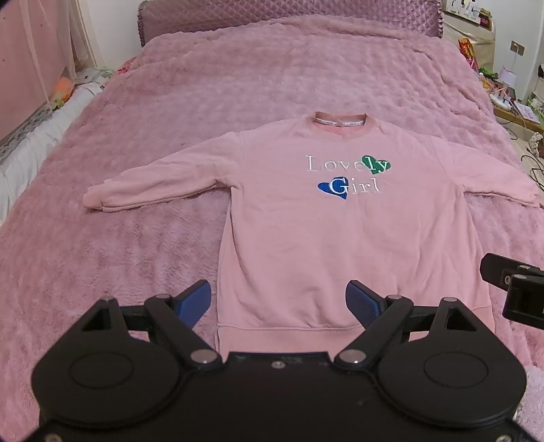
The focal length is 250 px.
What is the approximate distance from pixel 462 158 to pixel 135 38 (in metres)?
2.035

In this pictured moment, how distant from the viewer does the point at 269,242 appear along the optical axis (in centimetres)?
44.7

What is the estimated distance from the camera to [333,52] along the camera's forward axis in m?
0.993

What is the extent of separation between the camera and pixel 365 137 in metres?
0.633

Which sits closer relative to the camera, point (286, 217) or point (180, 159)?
point (286, 217)

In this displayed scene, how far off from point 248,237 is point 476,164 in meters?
0.654

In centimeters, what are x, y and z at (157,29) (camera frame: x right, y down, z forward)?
(-83.8, -132.8, 120.3)

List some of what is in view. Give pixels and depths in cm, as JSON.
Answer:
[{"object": "small pink sweatshirt", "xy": [306, 238], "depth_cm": 44.8}, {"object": "fluffy pink blanket", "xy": [237, 85], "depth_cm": 89.5}]

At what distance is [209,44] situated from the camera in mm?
1011

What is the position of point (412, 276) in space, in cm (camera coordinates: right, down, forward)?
(22.3, 9.1, 38.0)

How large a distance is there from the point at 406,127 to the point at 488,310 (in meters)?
0.569

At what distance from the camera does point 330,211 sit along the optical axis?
0.481 meters

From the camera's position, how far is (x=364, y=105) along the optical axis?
75.2cm

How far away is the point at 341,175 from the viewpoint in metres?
0.538

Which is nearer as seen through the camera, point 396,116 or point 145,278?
point 145,278

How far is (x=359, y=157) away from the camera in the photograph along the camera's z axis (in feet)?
1.885

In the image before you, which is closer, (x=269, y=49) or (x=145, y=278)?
(x=145, y=278)

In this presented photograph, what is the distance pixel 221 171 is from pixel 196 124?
0.270 m
